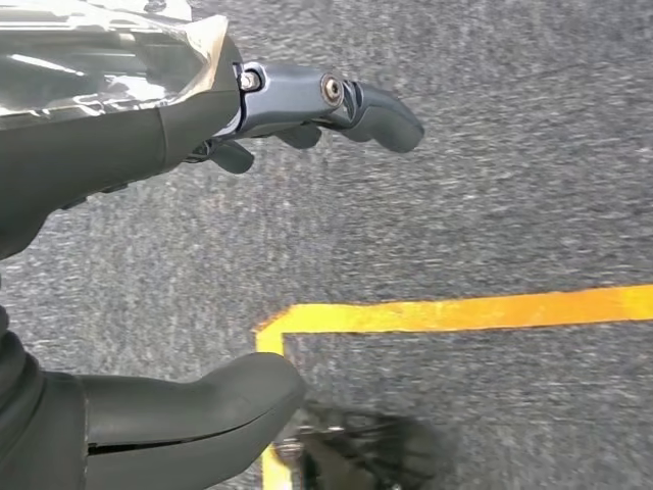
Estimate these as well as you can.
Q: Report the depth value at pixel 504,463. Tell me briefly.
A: Pixel 504,463 is at a depth of 344 millimetres.
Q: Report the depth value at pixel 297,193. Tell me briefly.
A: Pixel 297,193 is at a depth of 410 millimetres.
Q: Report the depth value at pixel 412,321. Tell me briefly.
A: Pixel 412,321 is at a depth of 372 millimetres.
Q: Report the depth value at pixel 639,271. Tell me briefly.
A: Pixel 639,271 is at a depth of 349 millimetres.
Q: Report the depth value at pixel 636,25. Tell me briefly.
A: Pixel 636,25 is at a depth of 378 millimetres.
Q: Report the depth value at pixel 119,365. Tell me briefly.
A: Pixel 119,365 is at a depth of 417 millimetres.
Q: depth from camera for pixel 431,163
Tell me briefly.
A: Seen from the camera, pixel 431,163 lies at a depth of 391 millimetres.
